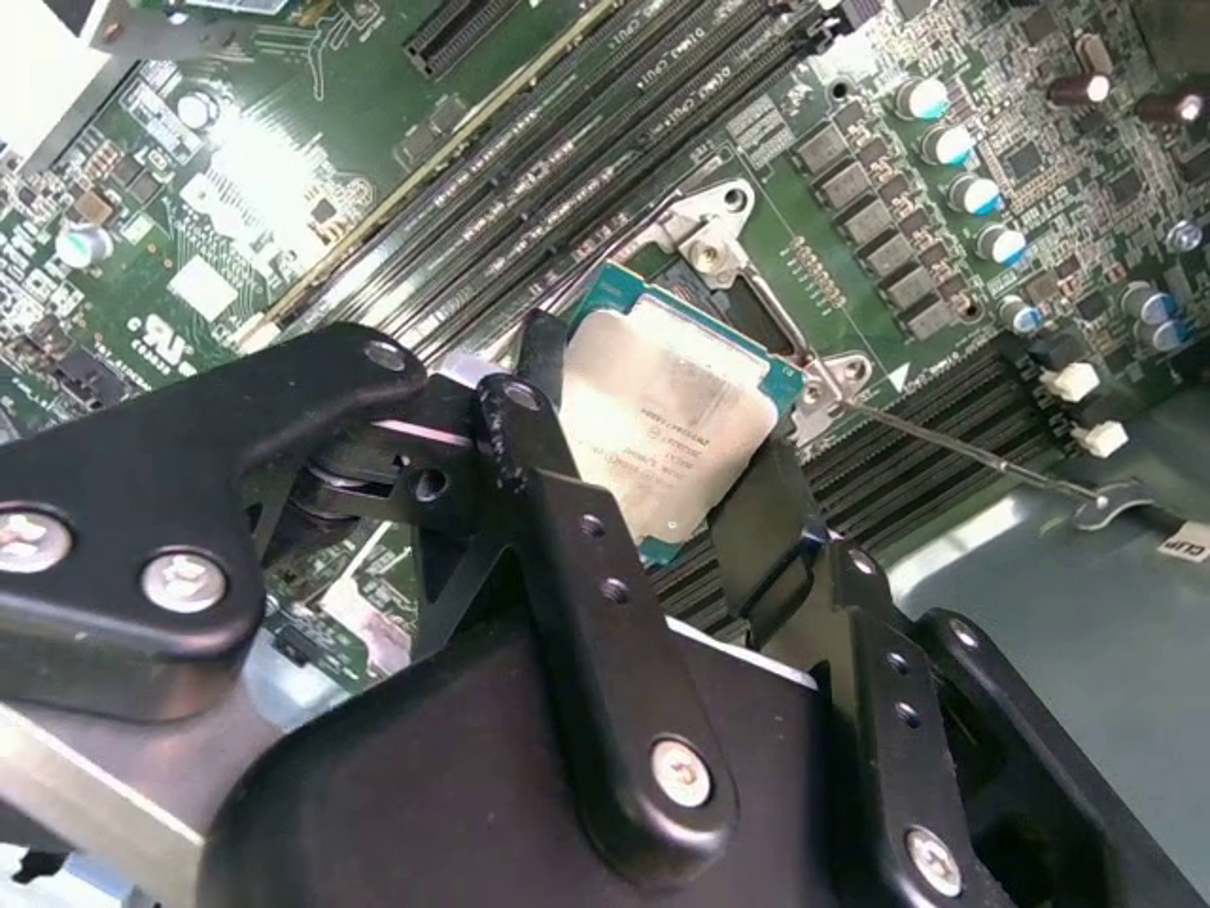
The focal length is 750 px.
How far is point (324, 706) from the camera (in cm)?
27.5
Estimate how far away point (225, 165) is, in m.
0.17
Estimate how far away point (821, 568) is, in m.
0.12
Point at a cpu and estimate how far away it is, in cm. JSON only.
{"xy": [653, 405], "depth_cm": 14.0}
